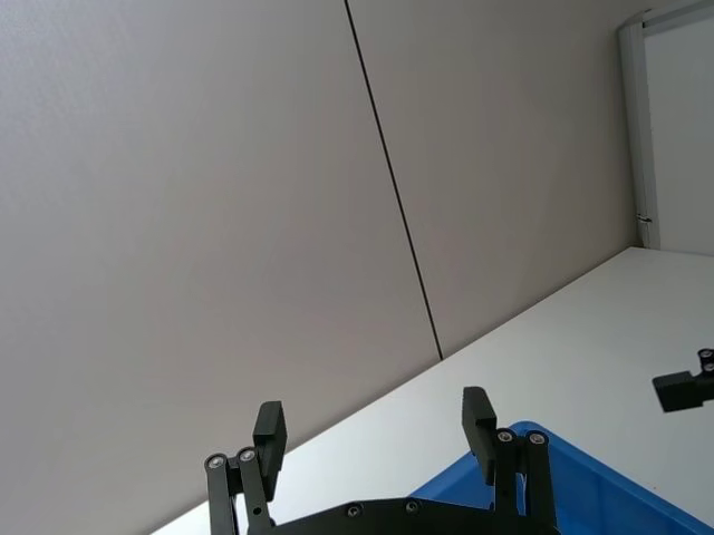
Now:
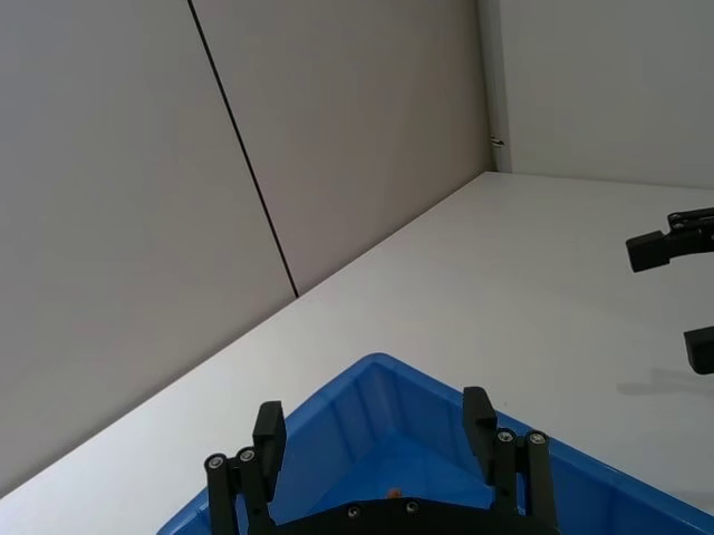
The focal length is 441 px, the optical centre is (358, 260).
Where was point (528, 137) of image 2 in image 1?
[680, 215]
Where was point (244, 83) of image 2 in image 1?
[412, 176]
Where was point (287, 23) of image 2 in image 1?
[449, 127]
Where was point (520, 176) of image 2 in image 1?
[670, 253]
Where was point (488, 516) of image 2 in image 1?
on the gripper
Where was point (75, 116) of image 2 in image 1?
[292, 208]
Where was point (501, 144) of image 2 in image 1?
[648, 221]
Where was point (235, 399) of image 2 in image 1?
[391, 444]
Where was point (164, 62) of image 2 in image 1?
[355, 165]
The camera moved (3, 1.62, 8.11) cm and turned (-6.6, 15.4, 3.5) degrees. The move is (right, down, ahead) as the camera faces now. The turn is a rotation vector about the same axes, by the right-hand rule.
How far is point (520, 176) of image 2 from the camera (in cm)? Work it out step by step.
Match in image 1: (670, 253)
Lens distortion: small
With the camera's turn undone = (670, 253) rotated by (6.6, -15.4, -3.5) degrees = (517, 193)
Parallax in y = 193 - 176 = 17 px
Pixels from centre = 193 - 260 = -67 px
Depth = (focal length · move down - pixels from centre · move ahead) / parallax = (441 · 1.62 - (-67) · 8.11) / 17 = (714.42 - (-543.37)) / 17 = 1257.79 / 17 = 74.0 cm
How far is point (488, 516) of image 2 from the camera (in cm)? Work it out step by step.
Match in image 1: it moves with the camera, so can't triangulate
Estimated depth ≈ 13.0 cm
